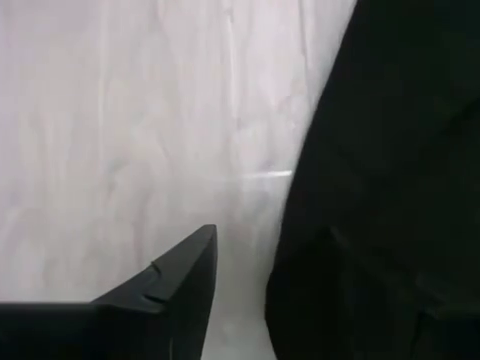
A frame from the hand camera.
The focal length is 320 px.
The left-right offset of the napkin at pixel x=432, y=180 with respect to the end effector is 0.065 meters to the right.
